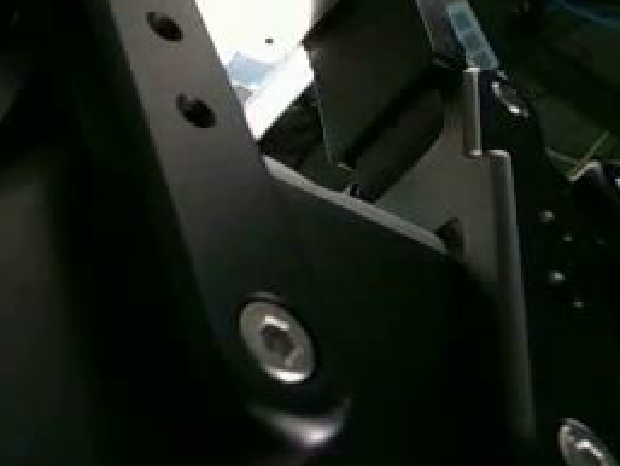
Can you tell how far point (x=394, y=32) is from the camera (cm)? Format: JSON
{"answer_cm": 14.9}
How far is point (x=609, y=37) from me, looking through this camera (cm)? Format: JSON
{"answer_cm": 131.2}
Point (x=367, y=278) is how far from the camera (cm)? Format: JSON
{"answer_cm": 9.4}
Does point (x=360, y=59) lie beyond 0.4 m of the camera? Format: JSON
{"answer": false}
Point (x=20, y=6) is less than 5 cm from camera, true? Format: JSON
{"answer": false}
